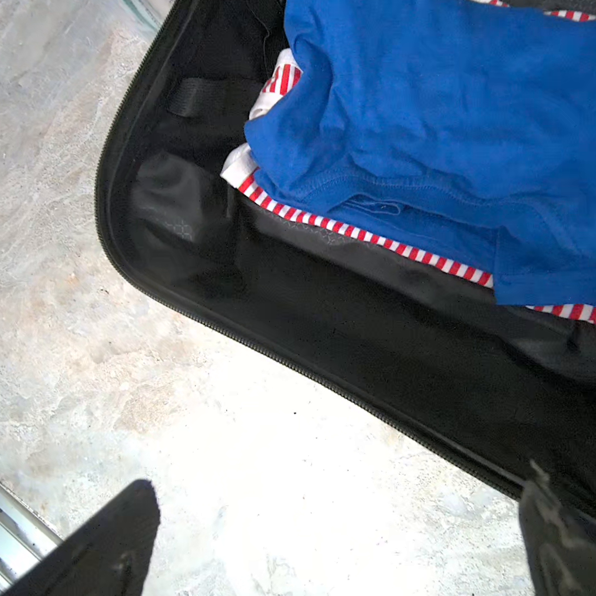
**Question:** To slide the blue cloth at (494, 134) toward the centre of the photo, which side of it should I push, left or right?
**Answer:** right

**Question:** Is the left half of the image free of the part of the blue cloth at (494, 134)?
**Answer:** yes

